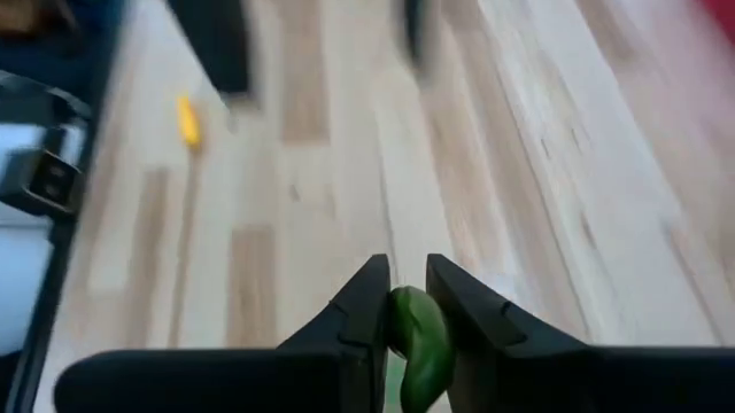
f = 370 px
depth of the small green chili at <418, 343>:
78 mm.
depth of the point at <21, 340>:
286 mm.
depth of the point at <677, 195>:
283 mm.
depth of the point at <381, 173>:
319 mm.
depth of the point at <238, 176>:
333 mm.
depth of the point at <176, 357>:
35 mm.
